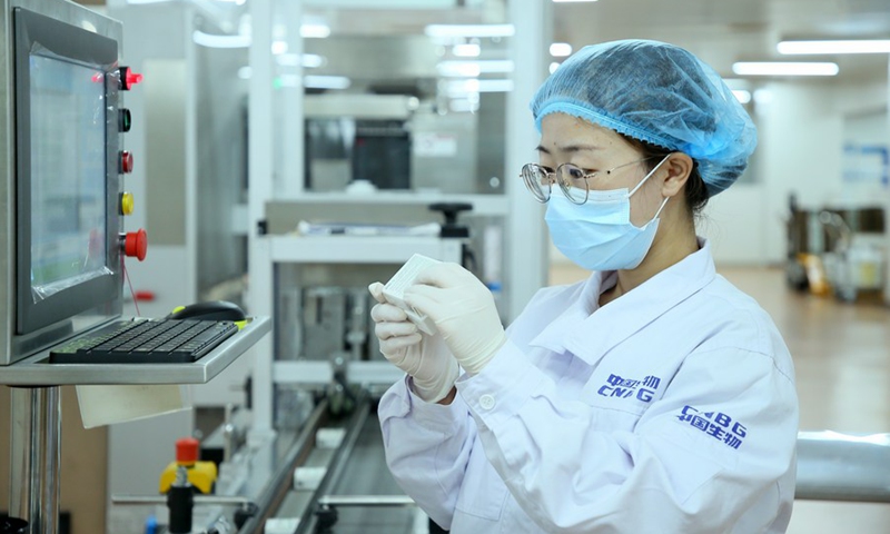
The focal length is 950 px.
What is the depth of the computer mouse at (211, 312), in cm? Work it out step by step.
Edge pixels: (167, 315), (245, 319)
Physical size: about 10.9 cm
Apparent size = sqrt((245 - 167)^2 + (319 - 315)^2) = 78 px
Distance from the camera = focal length * physical size / apparent size = 950 * 10.9 / 78 = 132.8 cm
